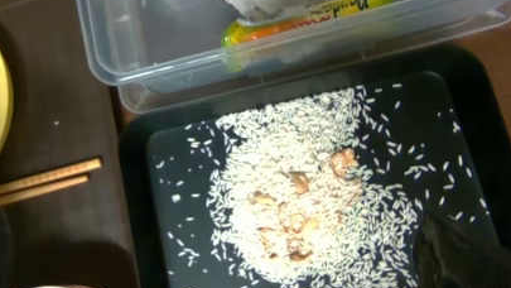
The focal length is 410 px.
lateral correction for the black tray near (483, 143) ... 7.8 in right.
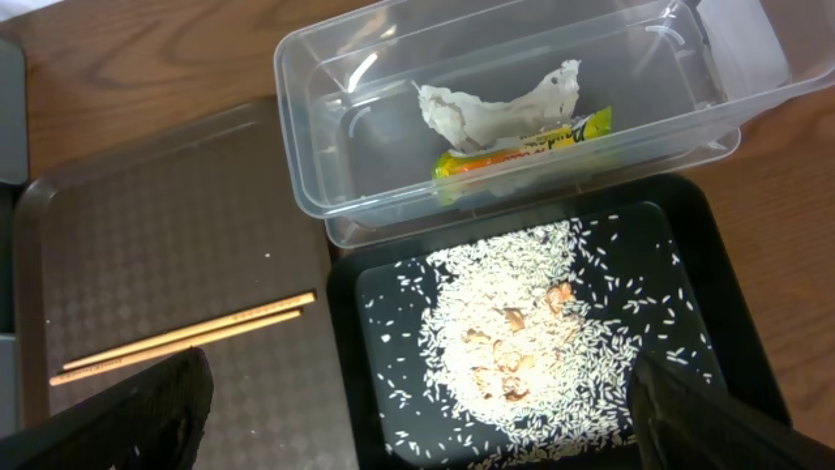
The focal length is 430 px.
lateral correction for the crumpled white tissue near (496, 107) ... 2.5 in right.
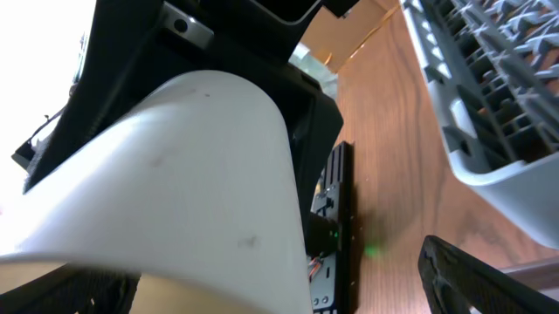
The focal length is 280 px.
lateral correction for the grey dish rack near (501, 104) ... 9.5 in right.
